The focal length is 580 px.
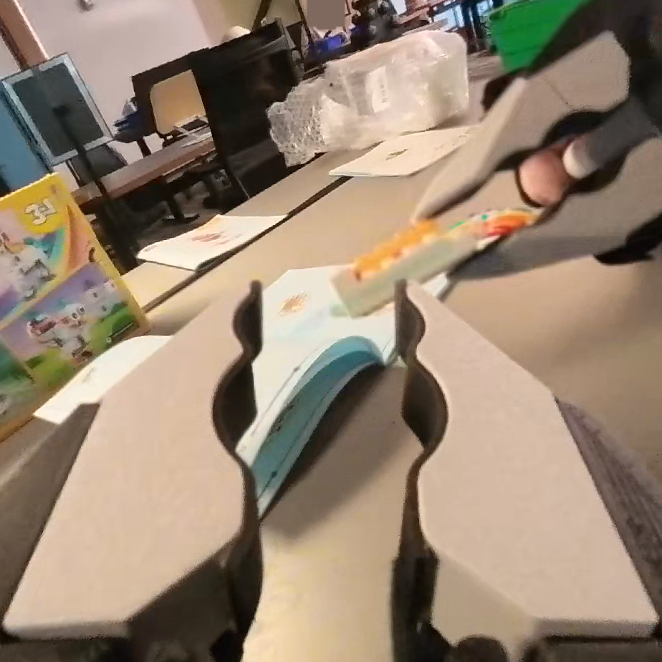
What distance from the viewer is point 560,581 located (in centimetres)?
6.6

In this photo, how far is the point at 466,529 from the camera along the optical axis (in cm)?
7.3

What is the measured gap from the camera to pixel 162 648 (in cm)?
6.3

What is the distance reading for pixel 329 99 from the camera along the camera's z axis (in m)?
0.813

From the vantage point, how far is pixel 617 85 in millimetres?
213

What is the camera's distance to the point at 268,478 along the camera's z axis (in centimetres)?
25.7

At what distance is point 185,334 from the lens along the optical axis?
4.39 inches

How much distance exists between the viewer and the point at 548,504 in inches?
2.99

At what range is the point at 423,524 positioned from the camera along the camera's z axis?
0.073 m
